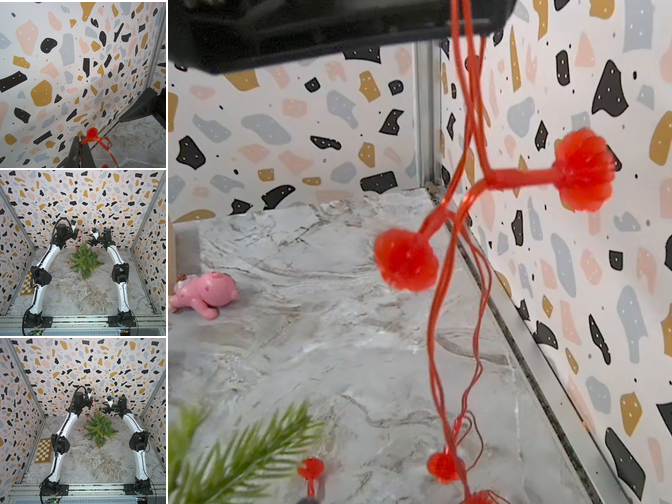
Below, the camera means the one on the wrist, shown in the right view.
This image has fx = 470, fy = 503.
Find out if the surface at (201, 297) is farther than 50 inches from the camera No.
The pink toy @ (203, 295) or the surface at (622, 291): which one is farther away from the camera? pink toy @ (203, 295)
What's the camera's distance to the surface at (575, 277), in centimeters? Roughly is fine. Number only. 42
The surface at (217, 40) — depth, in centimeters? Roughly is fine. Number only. 12
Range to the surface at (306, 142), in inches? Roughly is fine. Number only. 30
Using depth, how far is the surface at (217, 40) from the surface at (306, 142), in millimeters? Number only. 654
